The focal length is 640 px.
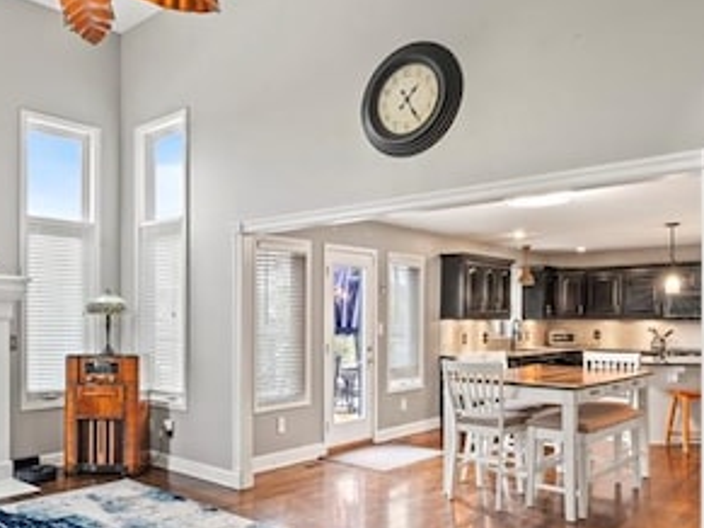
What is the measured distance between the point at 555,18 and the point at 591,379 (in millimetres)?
2580

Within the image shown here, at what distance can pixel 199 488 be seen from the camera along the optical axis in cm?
474

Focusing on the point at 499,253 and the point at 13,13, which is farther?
the point at 499,253

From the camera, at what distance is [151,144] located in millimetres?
5888

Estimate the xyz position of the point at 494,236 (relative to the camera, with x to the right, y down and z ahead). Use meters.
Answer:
(1.70, -0.30, 8.64)

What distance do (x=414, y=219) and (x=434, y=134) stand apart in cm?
307

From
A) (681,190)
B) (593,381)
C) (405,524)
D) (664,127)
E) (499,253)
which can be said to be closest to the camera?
(664,127)

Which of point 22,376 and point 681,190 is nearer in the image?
point 22,376

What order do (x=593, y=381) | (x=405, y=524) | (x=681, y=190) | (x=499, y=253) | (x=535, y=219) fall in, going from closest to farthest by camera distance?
1. (x=405, y=524)
2. (x=593, y=381)
3. (x=681, y=190)
4. (x=535, y=219)
5. (x=499, y=253)

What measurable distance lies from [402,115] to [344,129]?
1.53 feet

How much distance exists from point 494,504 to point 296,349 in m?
2.34

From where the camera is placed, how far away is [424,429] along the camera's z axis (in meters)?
7.82

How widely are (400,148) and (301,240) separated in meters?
2.24

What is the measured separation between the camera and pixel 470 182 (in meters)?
3.89

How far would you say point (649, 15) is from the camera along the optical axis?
11.3 ft

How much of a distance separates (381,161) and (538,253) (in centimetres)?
695

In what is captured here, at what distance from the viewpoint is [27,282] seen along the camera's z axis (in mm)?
4836

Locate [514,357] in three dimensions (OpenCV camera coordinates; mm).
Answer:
(2141, 1344, 9316)

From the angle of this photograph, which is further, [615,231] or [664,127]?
[615,231]

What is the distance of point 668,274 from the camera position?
1017cm

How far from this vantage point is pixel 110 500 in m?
4.20

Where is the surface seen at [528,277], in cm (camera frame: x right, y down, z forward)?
(237, 25, 965)

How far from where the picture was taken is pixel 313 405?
6.18 m
